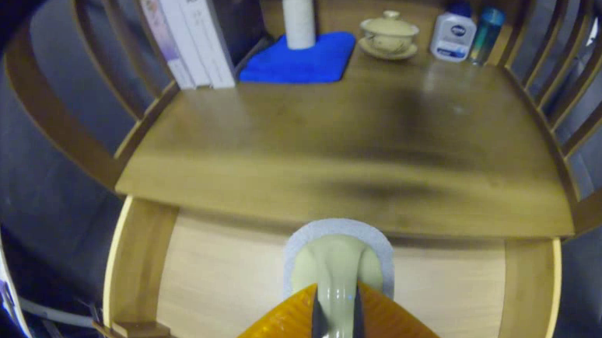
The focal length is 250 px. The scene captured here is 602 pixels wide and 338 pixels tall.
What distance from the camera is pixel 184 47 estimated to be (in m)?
0.267

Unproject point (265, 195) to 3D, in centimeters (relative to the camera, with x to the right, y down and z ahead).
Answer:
(-3.1, 2.6, 21.7)

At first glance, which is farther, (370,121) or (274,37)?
(274,37)

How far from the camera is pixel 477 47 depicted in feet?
0.932

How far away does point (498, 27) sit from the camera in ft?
0.749

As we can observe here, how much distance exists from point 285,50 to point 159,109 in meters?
0.213

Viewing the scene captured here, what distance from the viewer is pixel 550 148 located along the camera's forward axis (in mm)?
187

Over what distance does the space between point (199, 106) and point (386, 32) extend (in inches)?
10.84

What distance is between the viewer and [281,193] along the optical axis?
216 mm

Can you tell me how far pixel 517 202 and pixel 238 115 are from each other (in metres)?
0.321

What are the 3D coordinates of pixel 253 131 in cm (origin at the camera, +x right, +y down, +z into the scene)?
(-5.2, -4.6, 26.5)

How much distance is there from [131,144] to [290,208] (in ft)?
0.806

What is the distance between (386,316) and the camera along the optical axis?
0.088m

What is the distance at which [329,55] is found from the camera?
0.316m

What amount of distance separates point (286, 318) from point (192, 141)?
0.799 feet

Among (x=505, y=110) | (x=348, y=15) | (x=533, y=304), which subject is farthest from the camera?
(x=348, y=15)

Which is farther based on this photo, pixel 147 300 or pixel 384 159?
pixel 147 300

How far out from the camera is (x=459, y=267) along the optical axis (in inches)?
9.60

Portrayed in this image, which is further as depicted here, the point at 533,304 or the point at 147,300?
the point at 147,300

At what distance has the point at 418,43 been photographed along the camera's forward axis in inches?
13.30

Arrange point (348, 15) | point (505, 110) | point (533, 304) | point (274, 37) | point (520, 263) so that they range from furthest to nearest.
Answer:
point (274, 37)
point (348, 15)
point (505, 110)
point (520, 263)
point (533, 304)

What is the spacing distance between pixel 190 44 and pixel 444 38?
1.179 ft

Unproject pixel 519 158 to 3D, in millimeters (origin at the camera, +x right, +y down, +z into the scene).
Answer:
(237, -20, 197)
